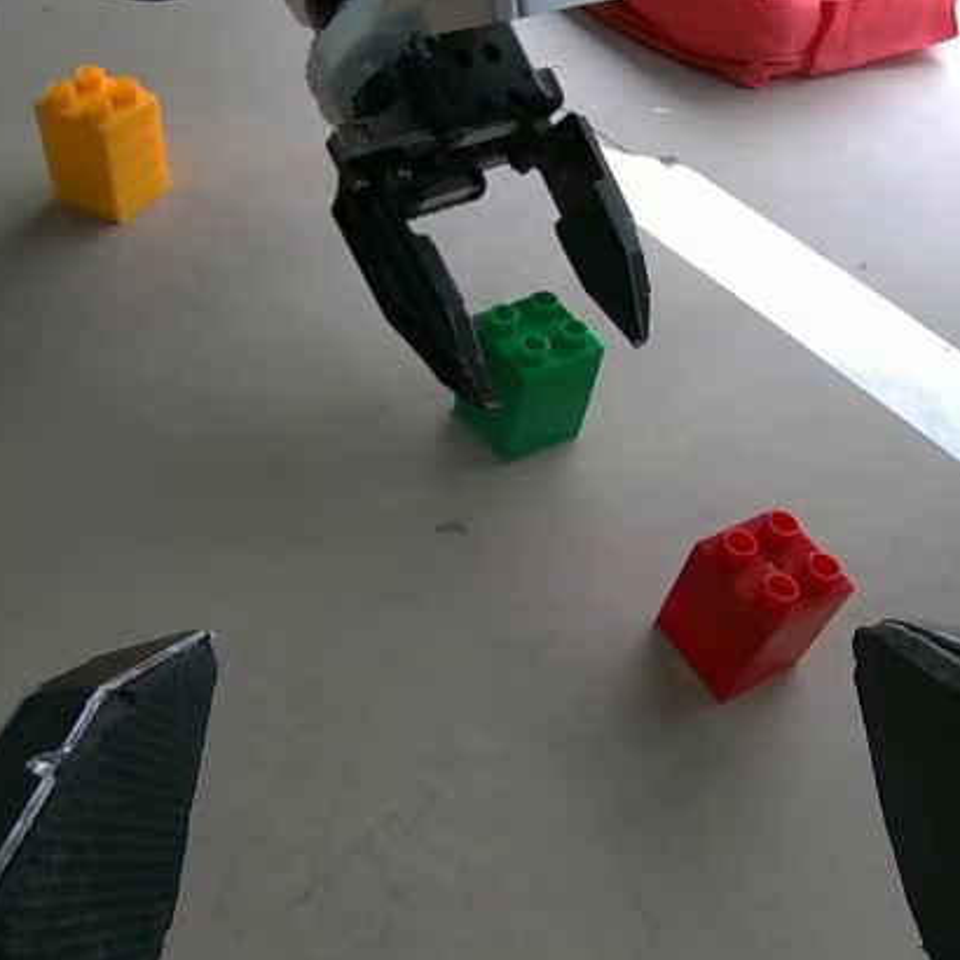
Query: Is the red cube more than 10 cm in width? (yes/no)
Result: No
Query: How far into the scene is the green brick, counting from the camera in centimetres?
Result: 27.1
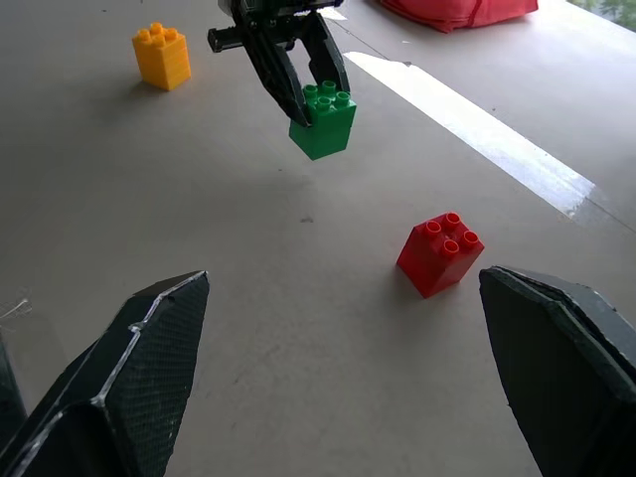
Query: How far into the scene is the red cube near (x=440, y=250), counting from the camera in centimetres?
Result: 22.1
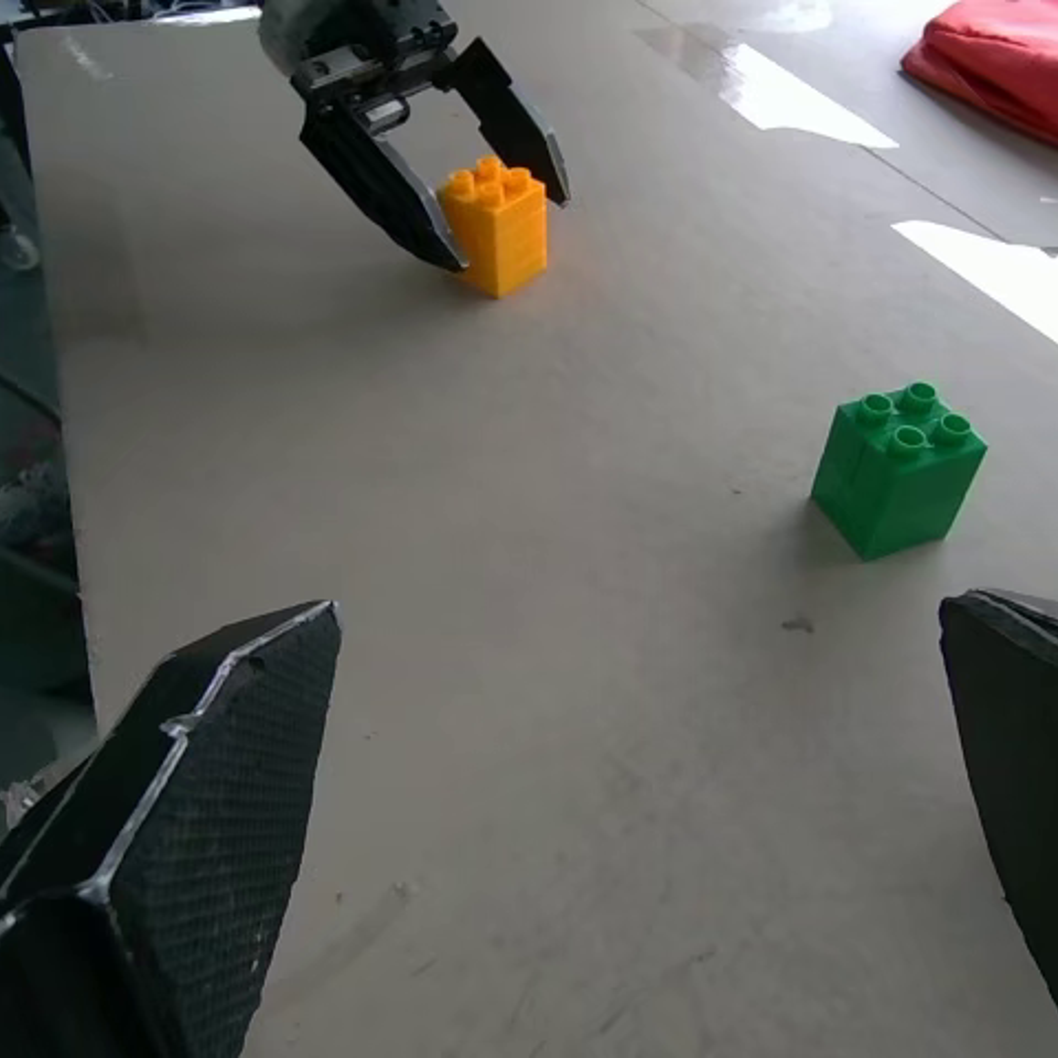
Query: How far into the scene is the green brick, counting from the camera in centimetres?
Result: 23.6
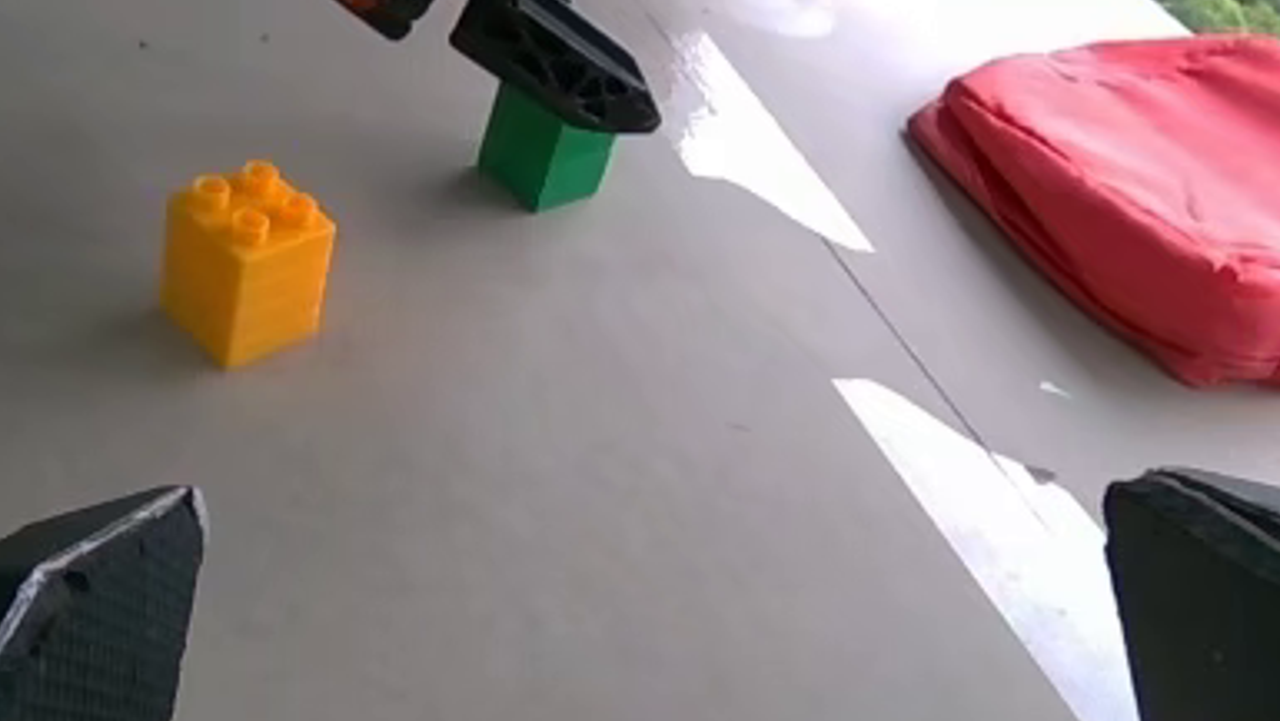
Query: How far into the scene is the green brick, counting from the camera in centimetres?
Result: 42.2
